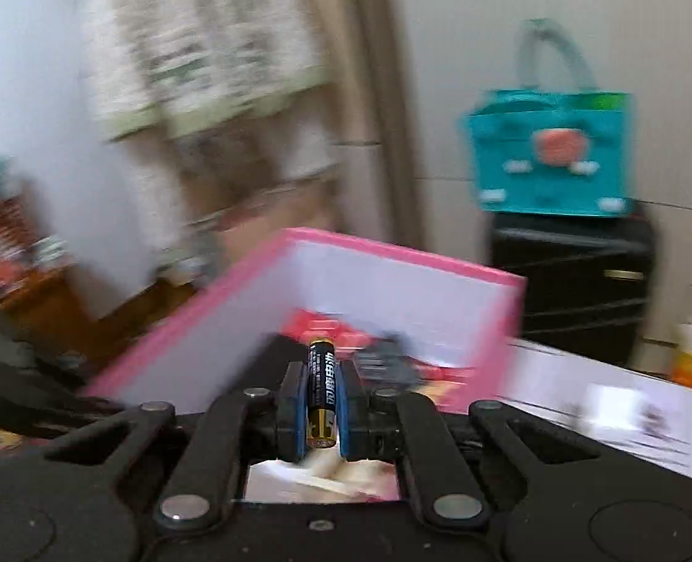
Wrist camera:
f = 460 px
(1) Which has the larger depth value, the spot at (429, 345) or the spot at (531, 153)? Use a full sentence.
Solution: In terms of distance to the camera, between the spot at (429, 345) and the spot at (531, 153) the larger belongs to the spot at (531, 153).
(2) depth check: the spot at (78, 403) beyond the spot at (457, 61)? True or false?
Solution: false
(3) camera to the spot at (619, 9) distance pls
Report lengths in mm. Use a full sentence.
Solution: From the look of it, the spot at (619, 9) is 652 millimeters from the camera.
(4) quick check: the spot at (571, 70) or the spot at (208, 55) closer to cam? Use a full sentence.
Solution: Measured from the camera, the closer of the spot at (571, 70) and the spot at (208, 55) is the spot at (571, 70).
